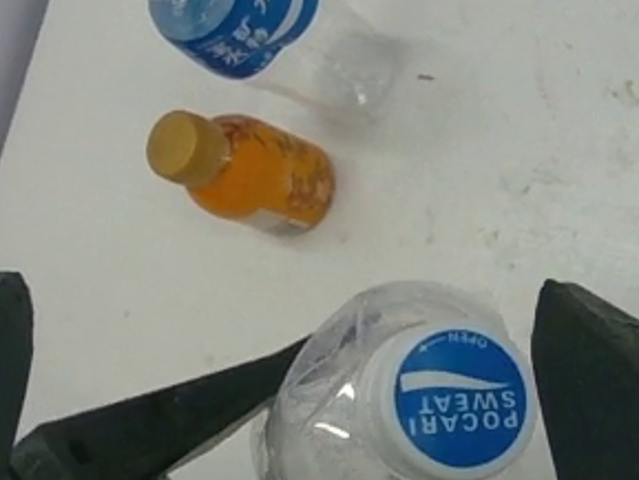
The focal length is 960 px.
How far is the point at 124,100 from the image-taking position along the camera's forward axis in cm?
73.9

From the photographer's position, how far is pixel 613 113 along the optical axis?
0.52 meters

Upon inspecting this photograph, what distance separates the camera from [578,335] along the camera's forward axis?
0.13 m

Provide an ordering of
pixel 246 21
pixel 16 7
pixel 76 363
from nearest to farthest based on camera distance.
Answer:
pixel 246 21 → pixel 76 363 → pixel 16 7

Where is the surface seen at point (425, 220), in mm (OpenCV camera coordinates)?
(62, -13, 570)

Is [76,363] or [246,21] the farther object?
[76,363]

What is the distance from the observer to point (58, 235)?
75.4cm

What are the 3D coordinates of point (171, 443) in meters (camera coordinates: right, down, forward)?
(-0.039, 0.054, 0.258)

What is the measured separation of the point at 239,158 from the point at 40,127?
310mm

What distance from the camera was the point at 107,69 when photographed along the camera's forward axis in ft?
2.48

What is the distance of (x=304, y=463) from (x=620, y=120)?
349 millimetres

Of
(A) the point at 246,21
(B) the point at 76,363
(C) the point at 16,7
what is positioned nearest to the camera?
(A) the point at 246,21

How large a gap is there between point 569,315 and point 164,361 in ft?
1.82

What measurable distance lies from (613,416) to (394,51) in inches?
20.10

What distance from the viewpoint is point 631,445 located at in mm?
110

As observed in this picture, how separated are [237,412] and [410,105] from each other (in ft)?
1.16

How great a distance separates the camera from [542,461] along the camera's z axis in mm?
509

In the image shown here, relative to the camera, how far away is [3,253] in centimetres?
78.6

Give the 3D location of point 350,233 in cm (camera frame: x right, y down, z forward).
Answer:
(1.9, -0.5, 59.8)

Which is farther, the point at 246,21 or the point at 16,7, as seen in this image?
the point at 16,7

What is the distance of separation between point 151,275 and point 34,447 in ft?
1.51

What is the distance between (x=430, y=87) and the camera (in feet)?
1.92
